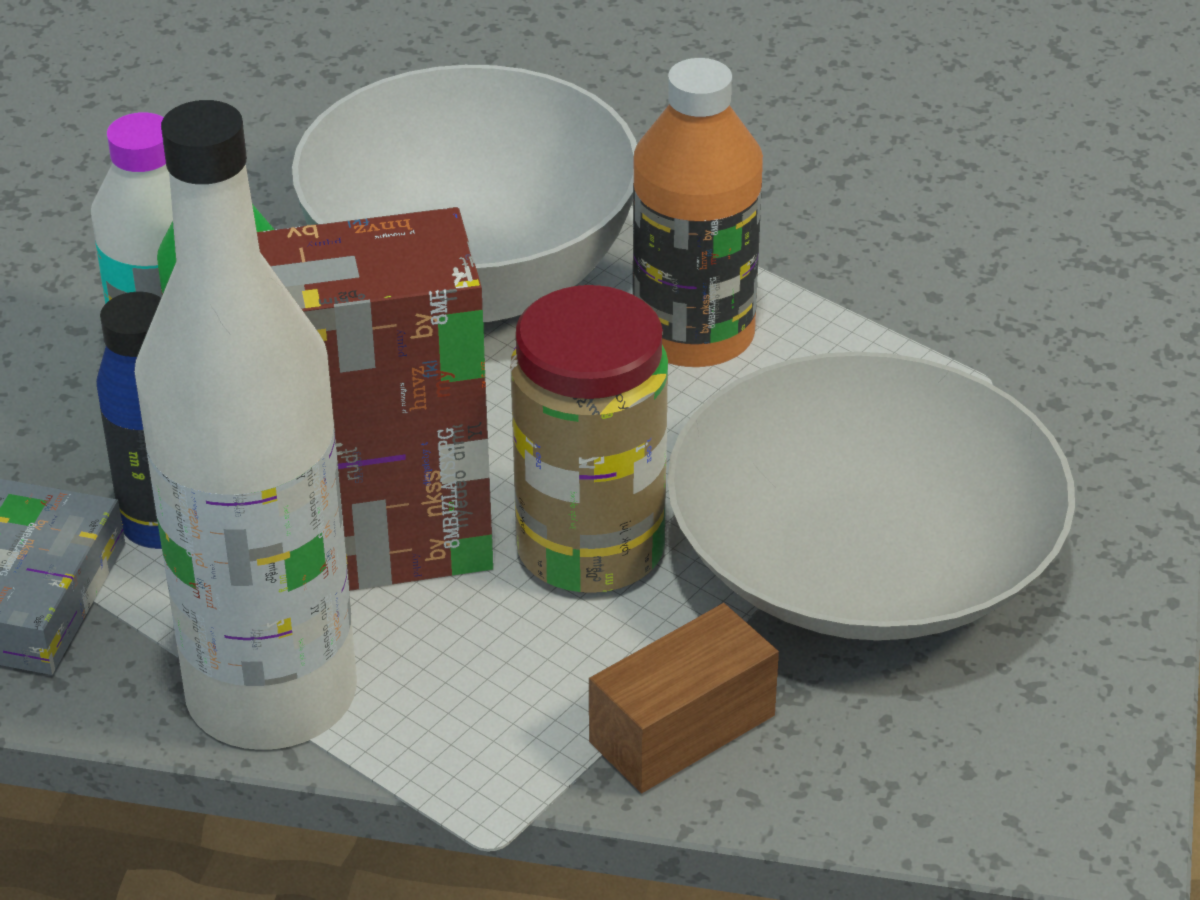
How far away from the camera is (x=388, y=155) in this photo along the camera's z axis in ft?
4.702

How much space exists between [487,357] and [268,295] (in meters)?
0.333

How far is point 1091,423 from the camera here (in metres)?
1.325

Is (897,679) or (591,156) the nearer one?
(897,679)

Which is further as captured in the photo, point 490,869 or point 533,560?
point 490,869

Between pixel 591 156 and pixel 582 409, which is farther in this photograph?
pixel 591 156

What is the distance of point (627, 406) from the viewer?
115.9 centimetres

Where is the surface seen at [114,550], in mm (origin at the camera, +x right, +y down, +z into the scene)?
(-225, 46, 1247)

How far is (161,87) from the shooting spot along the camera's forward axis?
154.5cm

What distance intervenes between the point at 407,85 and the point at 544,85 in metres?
0.073

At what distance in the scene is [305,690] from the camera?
1.149 metres

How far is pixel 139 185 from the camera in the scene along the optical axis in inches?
49.84

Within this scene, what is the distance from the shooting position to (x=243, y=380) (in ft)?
3.400

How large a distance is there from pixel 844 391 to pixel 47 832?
4.168 ft

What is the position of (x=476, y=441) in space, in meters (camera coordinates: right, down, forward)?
(-0.055, -0.004, 1.192)

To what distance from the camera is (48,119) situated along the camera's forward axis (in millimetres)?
1522

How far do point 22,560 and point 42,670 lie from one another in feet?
0.169
